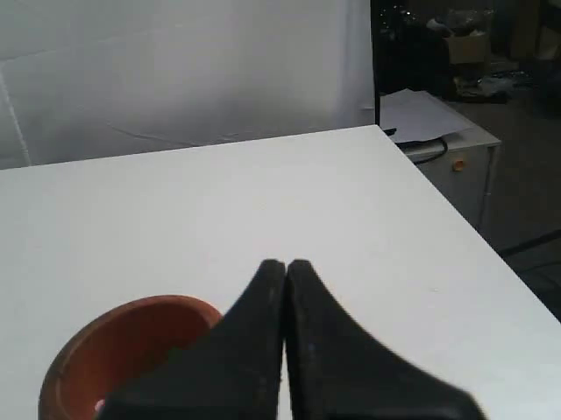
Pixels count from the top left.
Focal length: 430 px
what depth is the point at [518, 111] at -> ~2.764 m
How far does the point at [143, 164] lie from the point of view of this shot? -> ~0.646 m
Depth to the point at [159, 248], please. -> ~0.465 m
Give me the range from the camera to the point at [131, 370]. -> ~0.233 m
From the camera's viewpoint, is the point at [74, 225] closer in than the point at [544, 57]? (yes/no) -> Yes
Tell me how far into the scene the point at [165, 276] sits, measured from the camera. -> ~0.424 m
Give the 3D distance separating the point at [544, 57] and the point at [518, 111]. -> ~1.103 m
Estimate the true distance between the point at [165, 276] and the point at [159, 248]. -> ~0.050 m
